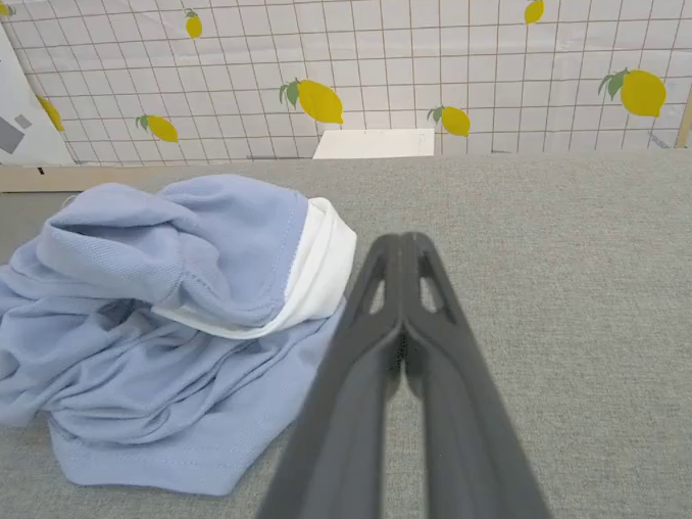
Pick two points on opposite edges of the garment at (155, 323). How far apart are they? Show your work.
Real size ≈ 16.5 cm
Edges: (51, 443), (277, 186)
Apparent size = √((277 − 51)² + (443 − 186)²) = 342 px
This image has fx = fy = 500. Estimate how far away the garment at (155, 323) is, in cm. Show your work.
Distance = focal length × real size ÷ apparent size = 500 × 16.5 ÷ 342 = 24.1 cm
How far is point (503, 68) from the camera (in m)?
0.873
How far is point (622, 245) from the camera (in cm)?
31.8
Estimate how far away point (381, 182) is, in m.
0.412
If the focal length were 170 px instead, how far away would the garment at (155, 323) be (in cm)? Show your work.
Distance = focal length × real size ÷ apparent size = 170 × 16.5 ÷ 342 = 8.2 cm
